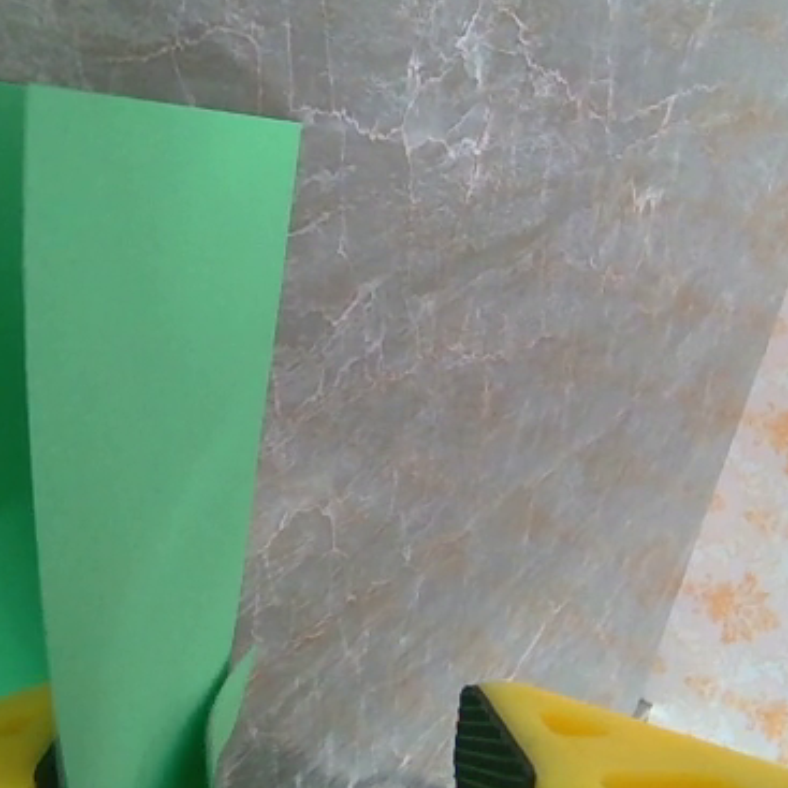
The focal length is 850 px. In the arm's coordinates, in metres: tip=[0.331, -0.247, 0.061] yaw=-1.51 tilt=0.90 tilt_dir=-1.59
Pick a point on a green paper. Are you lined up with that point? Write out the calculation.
Green paper: at (157, 265)
Where the gripper would land, going straight down: (27, 552)
Error right in the image ≈ 0.026 m
Error up in the image ≈ 0.036 m
Image right, in the arm's axes = (cos(yaw), sin(yaw)) = (cos(-1.51), sin(-1.51)) = (0.061, -0.998)
Image up, in the arm's axes = (-sin(yaw), cos(yaw)) = (0.998, 0.061)
Move = error right * image right + error up * image up = 0.026 * (0.061, -0.998) + 0.036 * (0.998, 0.061) = (0.038, -0.024) m
New position = tip + move = (0.331, -0.247) + (0.038, -0.024) = (0.369, -0.271) m
Length of the move = sqrt(0.038^2 + (-0.024)^2) = 0.045 m
Lined up (within 0.02 m)? 0.045 >= 0.02, so no
